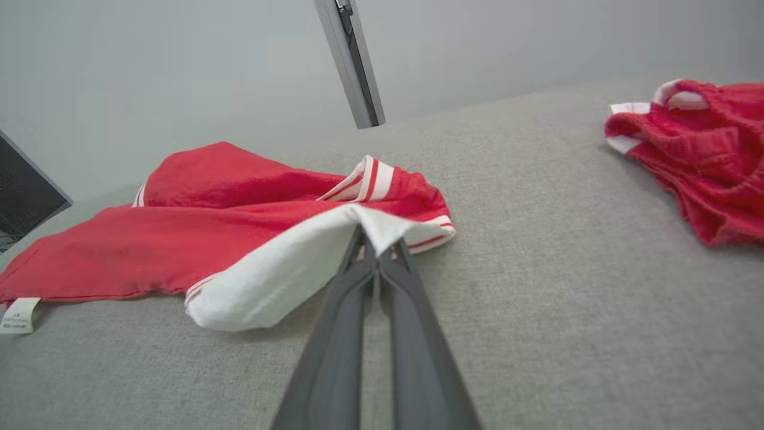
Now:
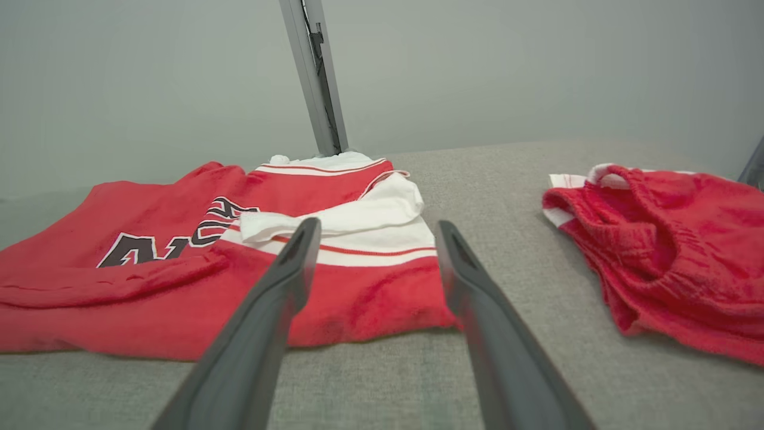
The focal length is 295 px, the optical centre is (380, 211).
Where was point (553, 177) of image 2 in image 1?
[613, 107]
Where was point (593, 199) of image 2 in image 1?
[661, 120]
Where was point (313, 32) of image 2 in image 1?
[340, 6]
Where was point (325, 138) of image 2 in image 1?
[361, 113]
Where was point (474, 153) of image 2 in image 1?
[521, 100]
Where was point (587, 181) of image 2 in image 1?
[653, 103]
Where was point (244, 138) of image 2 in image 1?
[285, 122]
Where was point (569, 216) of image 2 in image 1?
[636, 141]
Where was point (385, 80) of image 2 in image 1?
[418, 45]
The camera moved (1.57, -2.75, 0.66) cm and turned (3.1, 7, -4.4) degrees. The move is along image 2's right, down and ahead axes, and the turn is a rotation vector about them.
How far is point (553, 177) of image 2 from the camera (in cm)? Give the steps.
In image 1: (613, 107)
Lens distortion: small
Without the rotation = (613, 107) rotated by (-3.1, -7, 4.4) degrees = (562, 147)
Parallax in y = 147 - 177 = -30 px
Pixels from centre = 147 - 211 = -64 px
Depth = (focal length · move down - pixels from centre · move ahead) / parallax = (295 · (-2.75) - (-64) · 0.66) / (-30) = (-811.25 - (-42.24)) / (-30) = -769.01 / (-30) = 25.6 cm
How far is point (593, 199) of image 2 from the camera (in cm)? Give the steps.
In image 1: (661, 120)
Lens distortion: too large to triangulate
Depth ≈ 20.9 cm
